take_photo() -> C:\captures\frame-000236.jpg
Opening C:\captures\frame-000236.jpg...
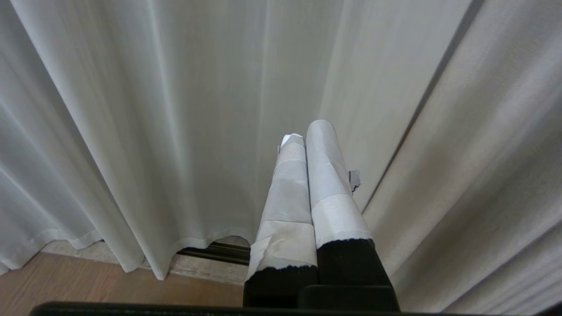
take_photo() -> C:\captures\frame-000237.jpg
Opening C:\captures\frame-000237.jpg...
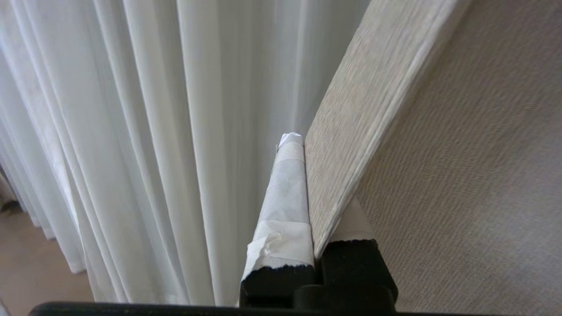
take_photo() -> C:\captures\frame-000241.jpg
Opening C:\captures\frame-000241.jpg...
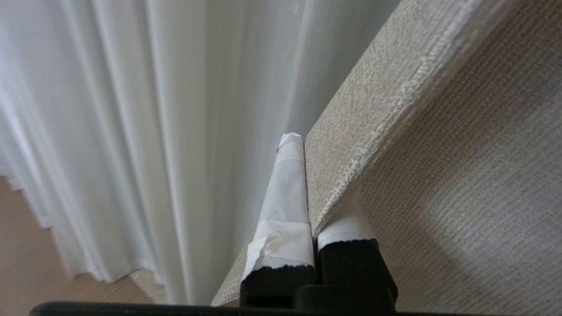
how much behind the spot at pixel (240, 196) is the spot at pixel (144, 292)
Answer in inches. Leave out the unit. 24.7
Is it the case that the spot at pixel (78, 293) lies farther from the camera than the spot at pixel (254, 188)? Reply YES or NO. YES
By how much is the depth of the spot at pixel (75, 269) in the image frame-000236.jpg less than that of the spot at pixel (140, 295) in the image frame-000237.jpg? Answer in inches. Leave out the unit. 8.2
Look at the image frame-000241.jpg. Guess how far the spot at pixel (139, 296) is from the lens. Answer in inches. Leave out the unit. 45.3
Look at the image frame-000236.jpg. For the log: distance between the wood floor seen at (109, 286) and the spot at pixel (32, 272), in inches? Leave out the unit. 11.1
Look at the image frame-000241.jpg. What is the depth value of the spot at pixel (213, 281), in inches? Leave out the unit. 26.8
